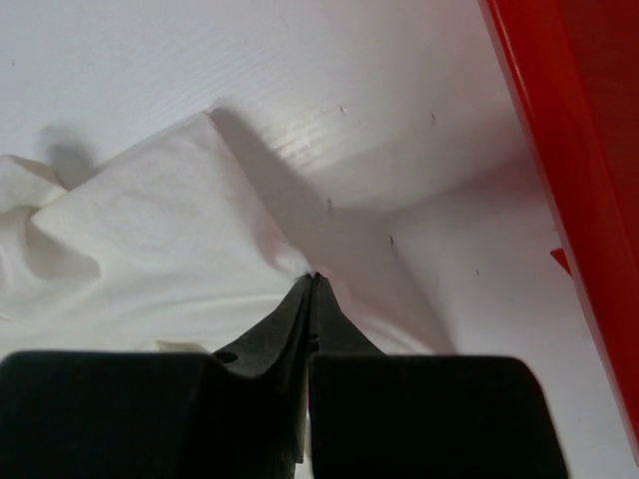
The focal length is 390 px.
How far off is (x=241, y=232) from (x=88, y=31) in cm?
12.7

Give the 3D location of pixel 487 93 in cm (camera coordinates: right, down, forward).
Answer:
(6.8, -6.1, 16.6)

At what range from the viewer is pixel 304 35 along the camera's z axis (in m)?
0.17

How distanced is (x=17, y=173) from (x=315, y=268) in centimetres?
16.4

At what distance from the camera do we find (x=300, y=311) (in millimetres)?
106

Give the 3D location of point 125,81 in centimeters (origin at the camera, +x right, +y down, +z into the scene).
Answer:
(-10.2, -7.9, 19.7)

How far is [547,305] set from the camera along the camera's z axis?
188 millimetres

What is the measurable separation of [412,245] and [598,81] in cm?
9.9

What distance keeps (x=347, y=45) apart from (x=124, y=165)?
12.3 cm

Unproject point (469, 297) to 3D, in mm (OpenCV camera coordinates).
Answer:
(71, 30, 195)

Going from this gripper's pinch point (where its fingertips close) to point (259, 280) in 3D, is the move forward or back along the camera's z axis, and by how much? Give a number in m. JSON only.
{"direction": "forward", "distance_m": 0.044}

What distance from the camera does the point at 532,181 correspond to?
6.81 inches

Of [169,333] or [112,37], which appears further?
[169,333]

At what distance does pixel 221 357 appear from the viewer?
75 millimetres

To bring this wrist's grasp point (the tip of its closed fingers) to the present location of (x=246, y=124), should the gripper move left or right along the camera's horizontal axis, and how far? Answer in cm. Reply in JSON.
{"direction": "left", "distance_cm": 3.4}

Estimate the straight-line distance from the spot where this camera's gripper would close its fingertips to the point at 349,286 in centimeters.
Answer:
5.9

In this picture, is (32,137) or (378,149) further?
(32,137)

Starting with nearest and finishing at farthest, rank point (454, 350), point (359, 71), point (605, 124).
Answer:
1. point (605, 124)
2. point (359, 71)
3. point (454, 350)

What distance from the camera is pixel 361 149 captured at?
0.18 metres

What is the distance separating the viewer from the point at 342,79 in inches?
6.92

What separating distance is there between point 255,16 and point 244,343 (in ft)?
0.51

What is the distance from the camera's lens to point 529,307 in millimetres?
190

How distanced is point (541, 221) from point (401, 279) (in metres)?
0.07

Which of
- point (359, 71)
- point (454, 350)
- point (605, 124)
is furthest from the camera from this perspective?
point (454, 350)

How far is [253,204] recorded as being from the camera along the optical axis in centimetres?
19.2

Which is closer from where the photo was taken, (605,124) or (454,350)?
(605,124)

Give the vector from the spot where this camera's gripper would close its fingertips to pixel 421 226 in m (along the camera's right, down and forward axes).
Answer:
(0.050, -0.024, 0.039)
